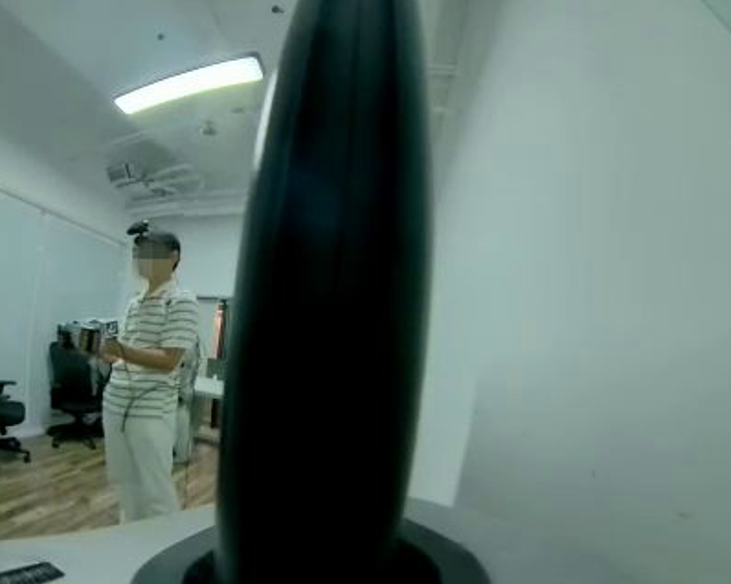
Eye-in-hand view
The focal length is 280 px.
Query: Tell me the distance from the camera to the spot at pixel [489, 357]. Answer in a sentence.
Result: The z-distance from the camera to the spot at pixel [489, 357] is 1.13 m.
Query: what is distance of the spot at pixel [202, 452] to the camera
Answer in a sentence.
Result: Along the camera's viewing axis, the spot at pixel [202, 452] is 2.19 m out.
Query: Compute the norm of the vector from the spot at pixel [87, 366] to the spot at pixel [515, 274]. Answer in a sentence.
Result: The segment joining the spot at pixel [87, 366] and the spot at pixel [515, 274] has a length of 3.66 m.
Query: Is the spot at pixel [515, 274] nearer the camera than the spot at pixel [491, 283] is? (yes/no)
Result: yes
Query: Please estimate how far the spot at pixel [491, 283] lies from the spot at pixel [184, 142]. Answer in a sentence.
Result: The Euclidean distance from the spot at pixel [491, 283] to the spot at pixel [184, 142] measures 3.47 m.
